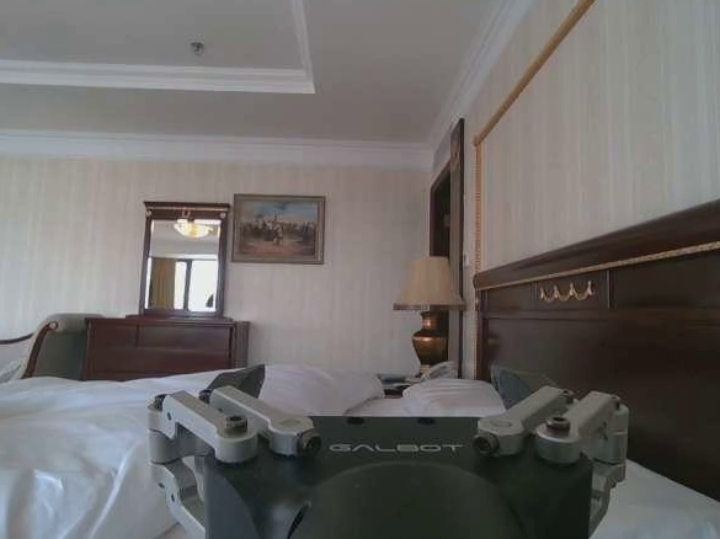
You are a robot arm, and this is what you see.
Of the surface at (x=452, y=95) and the surface at (x=255, y=340), the camera is farther from the surface at (x=255, y=340).
In the real scene, the surface at (x=255, y=340) and the surface at (x=417, y=198) are separated by 182 centimeters, point to point.
The Euclidean distance from the surface at (x=136, y=356) to the surface at (x=200, y=367) measures 47 centimeters.
Comparing how far the surface at (x=136, y=356) and the surface at (x=417, y=198) are from the camera, the farther is the surface at (x=417, y=198).
Looking at the surface at (x=259, y=176) and the surface at (x=200, y=367), what sits nearer the lens is the surface at (x=200, y=367).
The photo places the surface at (x=243, y=261) at a depth of 406 centimeters.
